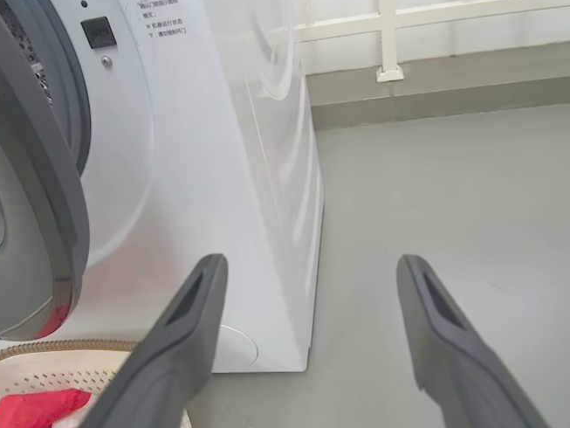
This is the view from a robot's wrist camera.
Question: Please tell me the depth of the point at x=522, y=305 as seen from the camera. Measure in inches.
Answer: 24.8

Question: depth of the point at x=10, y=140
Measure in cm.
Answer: 27.8

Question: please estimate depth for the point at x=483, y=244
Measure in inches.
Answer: 29.8

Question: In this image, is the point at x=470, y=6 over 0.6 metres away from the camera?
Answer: yes

